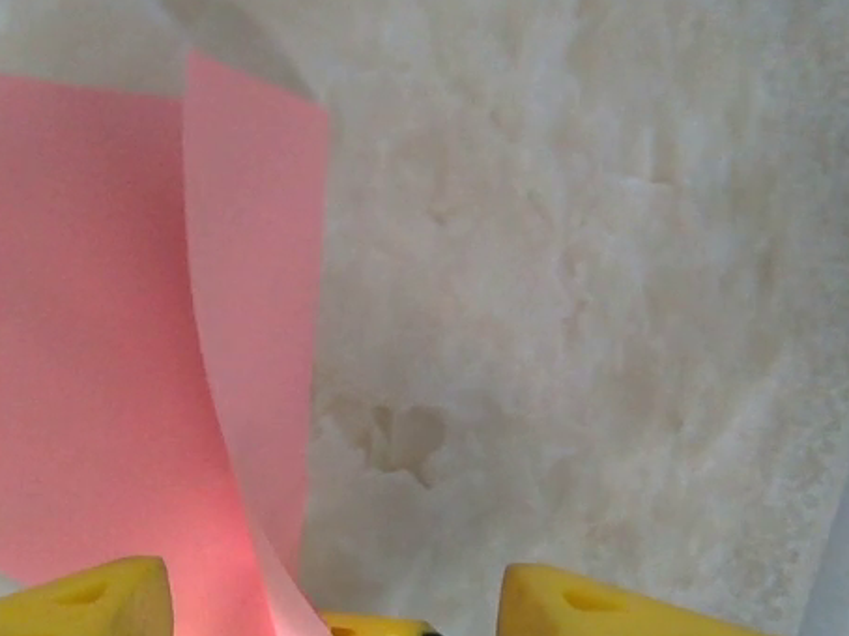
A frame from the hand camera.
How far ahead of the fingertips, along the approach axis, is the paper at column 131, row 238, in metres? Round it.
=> About 0.10 metres
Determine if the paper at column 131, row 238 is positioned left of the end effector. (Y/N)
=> Y
